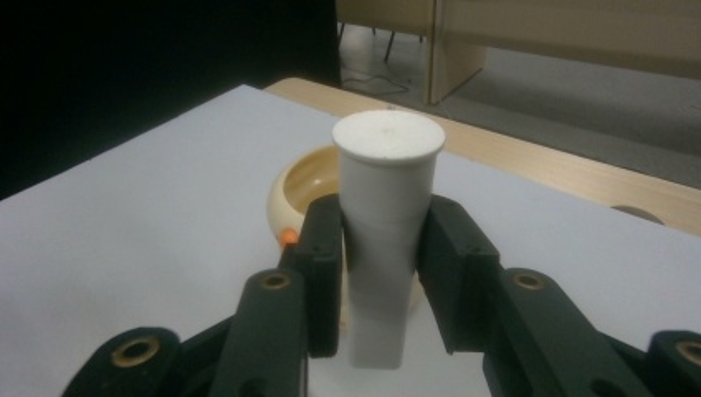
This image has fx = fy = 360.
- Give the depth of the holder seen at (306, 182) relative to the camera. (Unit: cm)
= 25.1
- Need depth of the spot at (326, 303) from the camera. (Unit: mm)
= 72
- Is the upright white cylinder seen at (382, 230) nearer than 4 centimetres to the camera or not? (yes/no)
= no
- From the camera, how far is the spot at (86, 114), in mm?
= 655
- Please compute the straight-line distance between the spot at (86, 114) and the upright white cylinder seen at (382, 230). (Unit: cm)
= 76.9
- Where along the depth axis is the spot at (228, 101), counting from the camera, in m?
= 0.548
